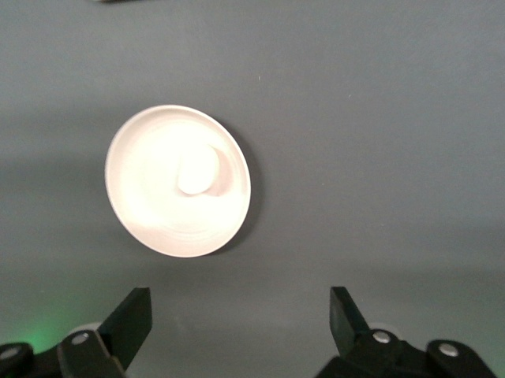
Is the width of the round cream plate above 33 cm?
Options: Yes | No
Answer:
No
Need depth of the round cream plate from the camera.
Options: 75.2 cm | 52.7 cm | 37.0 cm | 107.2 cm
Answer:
37.0 cm
